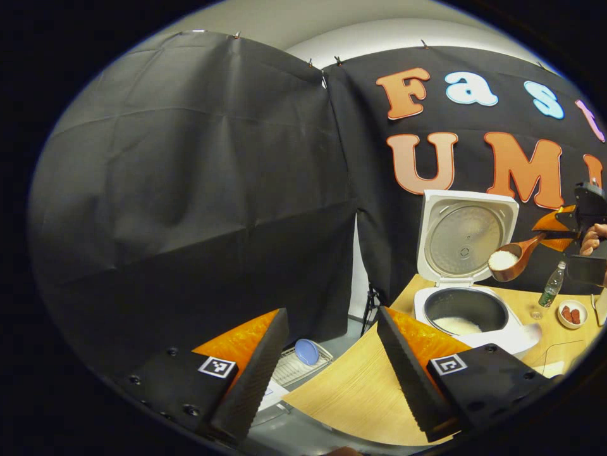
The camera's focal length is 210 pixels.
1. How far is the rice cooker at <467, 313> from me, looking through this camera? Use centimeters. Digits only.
35.6
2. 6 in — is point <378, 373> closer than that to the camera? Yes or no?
No.
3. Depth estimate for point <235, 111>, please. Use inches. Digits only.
21.7
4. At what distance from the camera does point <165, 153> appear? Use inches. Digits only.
15.7
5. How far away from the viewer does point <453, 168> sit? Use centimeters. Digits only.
63.0
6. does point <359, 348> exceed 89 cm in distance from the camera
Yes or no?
No.
